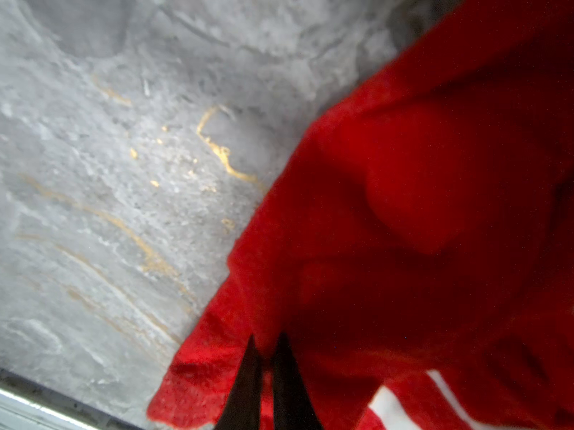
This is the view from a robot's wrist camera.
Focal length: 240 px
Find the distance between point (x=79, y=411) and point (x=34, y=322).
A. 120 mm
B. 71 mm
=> B
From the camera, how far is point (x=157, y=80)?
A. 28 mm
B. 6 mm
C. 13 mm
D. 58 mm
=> D
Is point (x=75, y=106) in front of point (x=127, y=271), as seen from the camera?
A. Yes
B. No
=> A
